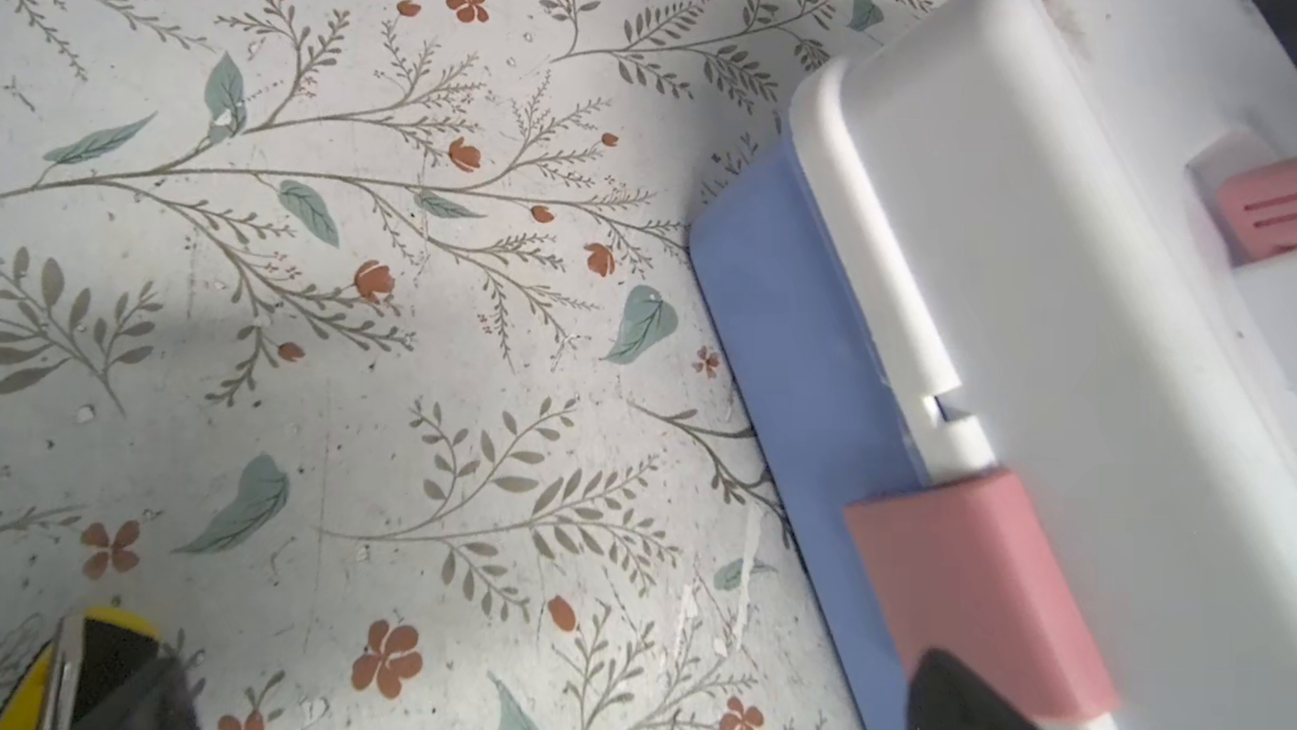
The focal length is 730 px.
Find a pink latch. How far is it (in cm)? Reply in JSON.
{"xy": [979, 587], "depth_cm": 17.0}
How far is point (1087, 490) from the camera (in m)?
0.159
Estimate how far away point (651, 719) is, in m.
0.199
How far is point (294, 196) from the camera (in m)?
0.212
